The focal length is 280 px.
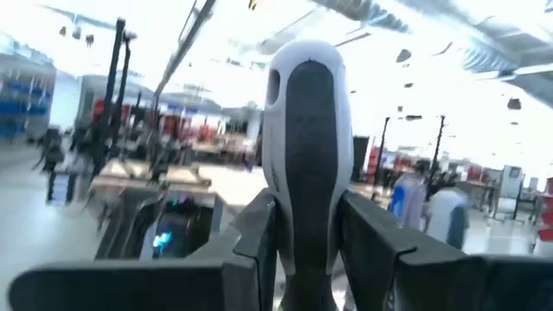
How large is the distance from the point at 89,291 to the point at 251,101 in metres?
5.595

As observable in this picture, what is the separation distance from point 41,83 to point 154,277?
6468 millimetres

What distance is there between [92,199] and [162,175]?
0.457m

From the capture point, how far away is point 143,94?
17.045ft

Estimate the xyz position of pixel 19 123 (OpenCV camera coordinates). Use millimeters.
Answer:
(-4479, -529, 4858)

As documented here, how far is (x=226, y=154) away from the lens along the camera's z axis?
492.6 cm

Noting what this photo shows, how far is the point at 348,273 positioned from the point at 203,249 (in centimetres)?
4.9

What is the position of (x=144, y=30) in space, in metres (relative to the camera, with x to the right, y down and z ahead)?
(-2.119, -1.995, 4.515)

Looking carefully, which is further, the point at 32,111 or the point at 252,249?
the point at 32,111

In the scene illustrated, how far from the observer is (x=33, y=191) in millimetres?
3649

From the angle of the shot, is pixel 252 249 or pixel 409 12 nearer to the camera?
pixel 252 249

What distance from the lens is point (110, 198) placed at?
5.667ft

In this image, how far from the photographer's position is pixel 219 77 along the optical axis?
17.669 ft

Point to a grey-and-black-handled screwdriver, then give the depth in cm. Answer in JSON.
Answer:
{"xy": [307, 129], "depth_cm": 7.9}

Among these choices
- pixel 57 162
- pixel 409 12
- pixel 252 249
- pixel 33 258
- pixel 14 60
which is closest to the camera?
pixel 252 249

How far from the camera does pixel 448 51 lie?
3359 millimetres

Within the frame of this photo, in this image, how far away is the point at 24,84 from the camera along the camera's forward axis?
190.38 inches

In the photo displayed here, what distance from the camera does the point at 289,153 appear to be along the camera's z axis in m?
0.080
